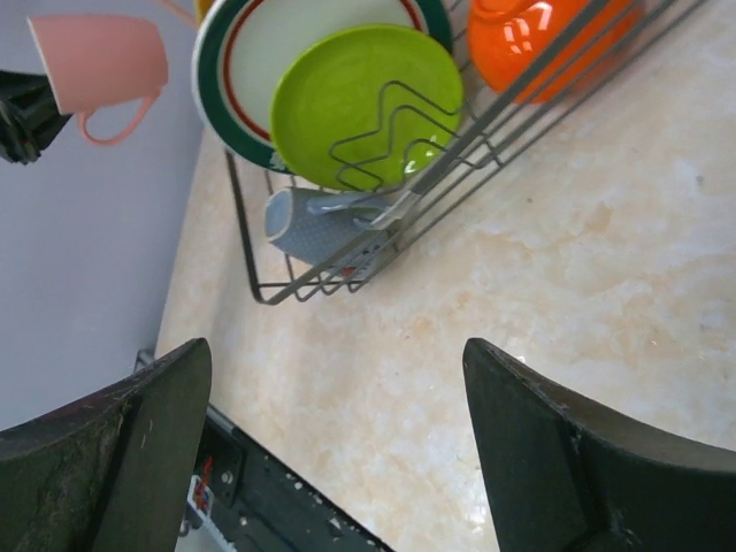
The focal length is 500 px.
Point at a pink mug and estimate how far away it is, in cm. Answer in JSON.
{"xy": [101, 51], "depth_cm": 43.5}
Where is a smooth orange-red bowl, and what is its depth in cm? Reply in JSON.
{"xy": [514, 28], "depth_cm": 30.3}
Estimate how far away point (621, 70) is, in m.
0.321
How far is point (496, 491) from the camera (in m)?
0.118
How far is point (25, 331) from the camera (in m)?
0.754
